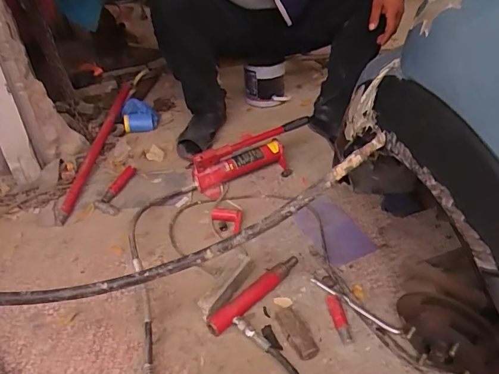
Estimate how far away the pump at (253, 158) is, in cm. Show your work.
Edge pixels: (192, 161), (309, 121)
Physical size ≈ 37.6 cm
Apparent size = √((309 − 192)² + (161 − 121)²) = 124 px
Focal length ≈ 430 px
Depth = focal length × physical size / apparent size = 430 × 37.6 / 124 = 130.4 cm
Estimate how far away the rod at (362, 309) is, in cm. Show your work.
Edge pixels: (310, 279), (401, 334)
Physical size ≈ 23.7 cm
Apparent size = √((401 − 310)² + (334 − 279)²) = 106 px
Depth = focal length × physical size / apparent size = 430 × 23.7 / 106 = 96.1 cm
